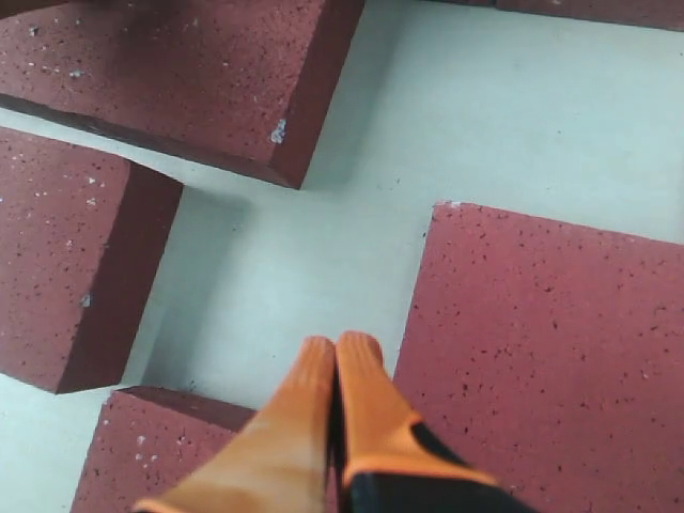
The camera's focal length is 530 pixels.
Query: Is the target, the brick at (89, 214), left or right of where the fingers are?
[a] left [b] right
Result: a
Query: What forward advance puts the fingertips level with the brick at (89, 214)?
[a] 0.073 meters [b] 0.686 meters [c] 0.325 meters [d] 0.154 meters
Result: d
